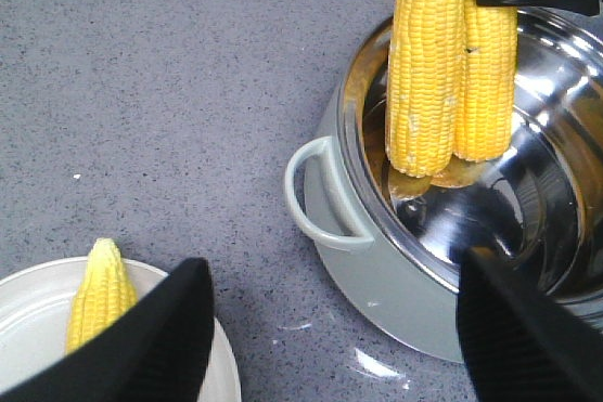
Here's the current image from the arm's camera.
### For the pot at <587, 195>, what's the left/right correction for the gripper (m)?
Right by 0.193 meters.

### Relative move from jaws to the pale plate at <37, 295> (m)?
Left by 0.191 meters, down by 0.143 meters and forward by 0.195 meters.

### Project the fingertip-to-pot at <587, 195> vector onto the approach axis: how long is it (m)?
~0.260 meters.

